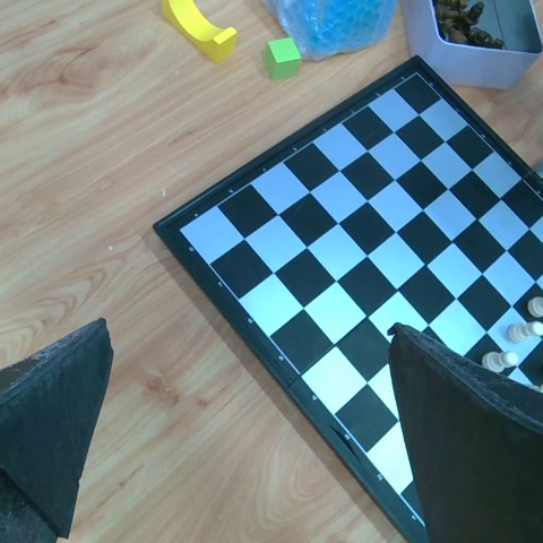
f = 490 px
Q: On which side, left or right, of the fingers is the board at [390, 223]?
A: Confirmed: right.
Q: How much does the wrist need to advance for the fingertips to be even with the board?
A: The board is 21.2 centimeters ahead.
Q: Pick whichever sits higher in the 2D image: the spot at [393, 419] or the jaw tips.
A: In the 2D image, the jaw tips appear higher than the spot at [393, 419].
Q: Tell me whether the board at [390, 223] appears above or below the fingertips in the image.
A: In the image, the board at [390, 223] is above the fingertips.
